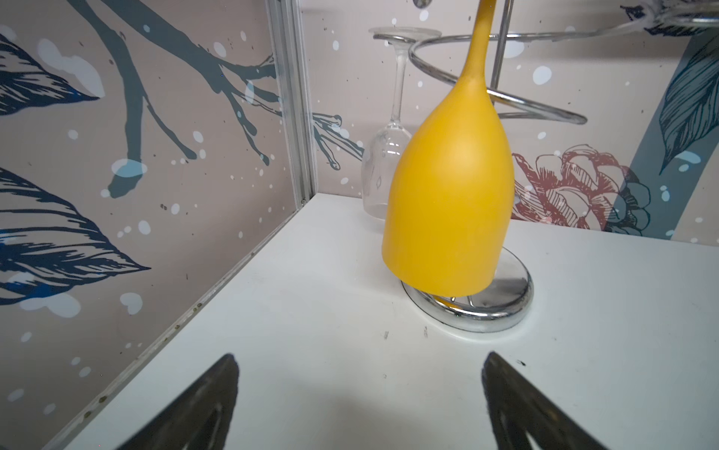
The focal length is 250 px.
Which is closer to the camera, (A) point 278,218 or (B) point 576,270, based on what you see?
(B) point 576,270

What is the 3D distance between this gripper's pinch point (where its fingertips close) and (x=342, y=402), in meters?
0.137

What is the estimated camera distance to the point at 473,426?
0.187m

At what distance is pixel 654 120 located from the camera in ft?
1.172

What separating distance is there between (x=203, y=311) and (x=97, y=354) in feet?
0.317

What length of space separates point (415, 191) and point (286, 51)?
1.348 feet

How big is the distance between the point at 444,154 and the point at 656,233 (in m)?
0.518

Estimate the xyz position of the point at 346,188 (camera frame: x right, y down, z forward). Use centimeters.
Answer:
(-2.6, -6.4, 54.5)

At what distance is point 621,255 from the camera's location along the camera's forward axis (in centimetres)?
34.6

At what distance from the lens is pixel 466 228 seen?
0.140m

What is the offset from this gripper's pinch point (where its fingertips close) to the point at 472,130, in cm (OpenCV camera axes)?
(6.0, -9.5, 3.8)

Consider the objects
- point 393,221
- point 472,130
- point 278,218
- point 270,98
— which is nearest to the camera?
point 472,130

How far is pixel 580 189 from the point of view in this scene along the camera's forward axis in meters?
0.419

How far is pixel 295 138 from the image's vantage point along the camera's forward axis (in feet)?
1.617

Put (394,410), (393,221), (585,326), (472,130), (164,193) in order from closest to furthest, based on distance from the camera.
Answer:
(472,130) → (393,221) → (394,410) → (585,326) → (164,193)

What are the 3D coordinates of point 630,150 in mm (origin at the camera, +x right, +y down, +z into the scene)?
(410, -98, 379)

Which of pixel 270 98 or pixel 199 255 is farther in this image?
pixel 270 98

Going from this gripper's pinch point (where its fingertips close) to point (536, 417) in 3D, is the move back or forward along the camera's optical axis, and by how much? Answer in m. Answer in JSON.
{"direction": "back", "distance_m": 0.029}

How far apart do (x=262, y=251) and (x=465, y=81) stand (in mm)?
322

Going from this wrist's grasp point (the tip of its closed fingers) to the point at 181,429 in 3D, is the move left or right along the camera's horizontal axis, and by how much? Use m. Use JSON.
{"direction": "left", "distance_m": 0.046}

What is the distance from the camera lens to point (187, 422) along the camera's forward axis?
0.223ft

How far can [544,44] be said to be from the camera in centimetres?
35.8

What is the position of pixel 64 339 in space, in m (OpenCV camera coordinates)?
(-0.261, 0.099, 0.224)

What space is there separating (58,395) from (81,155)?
7.90 inches

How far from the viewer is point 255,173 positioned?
428mm

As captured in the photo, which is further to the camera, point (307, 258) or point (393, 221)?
point (307, 258)

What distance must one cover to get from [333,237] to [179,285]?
0.687 ft
